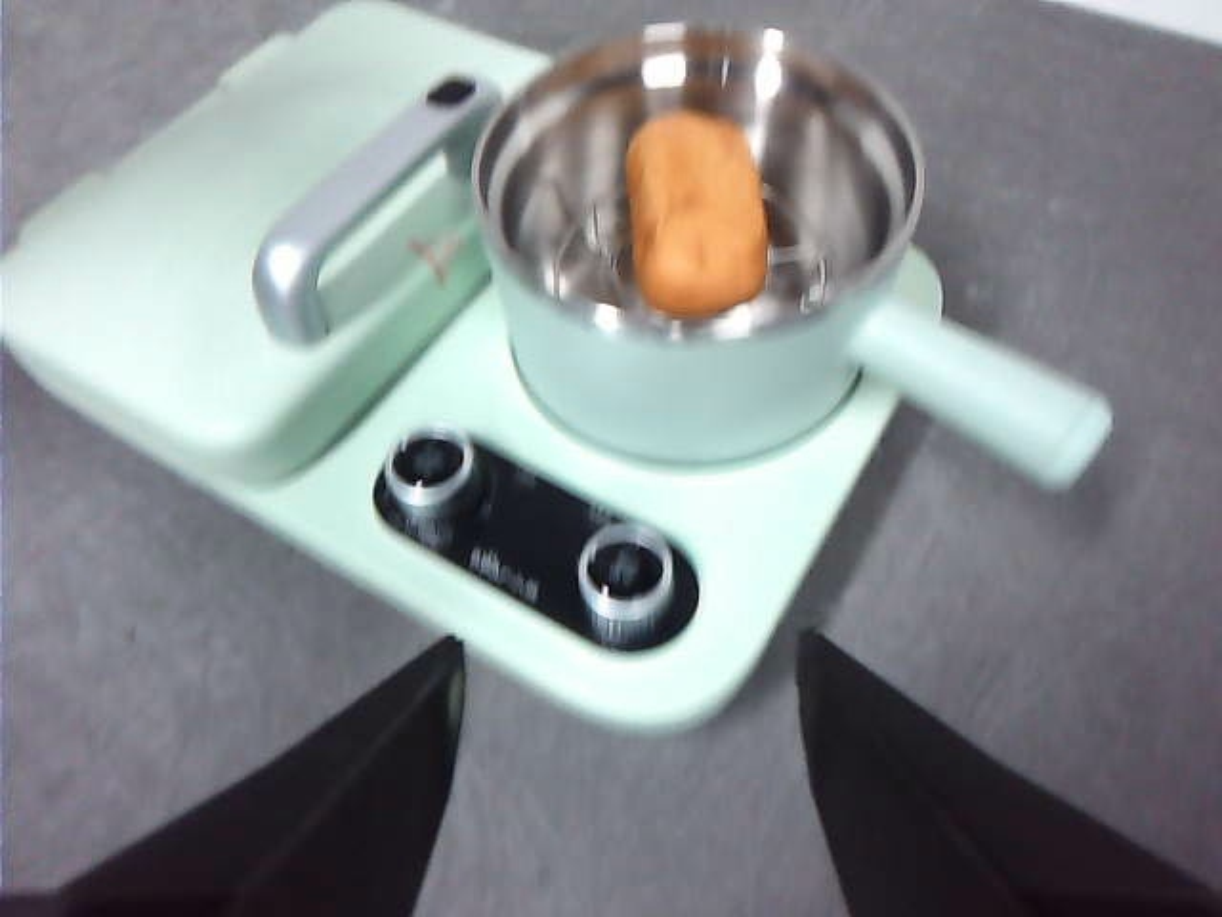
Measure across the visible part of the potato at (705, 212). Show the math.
True size ≈ 4.9 cm
Edge pixels: (628, 219), (763, 207)
Apparent size = √((763 − 628)² + (219 − 207)²) = 136 px
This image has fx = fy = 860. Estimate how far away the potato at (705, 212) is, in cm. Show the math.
Distance = focal length × true size ÷ apparent size = 860 × 4.9 ÷ 136 = 31.0 cm
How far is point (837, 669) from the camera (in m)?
0.107
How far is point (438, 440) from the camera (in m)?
0.323
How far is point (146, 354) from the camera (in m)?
0.333
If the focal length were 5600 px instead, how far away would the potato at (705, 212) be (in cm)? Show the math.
Distance = focal length × true size ÷ apparent size = 5600 × 4.9 ÷ 136 = 201.8 cm
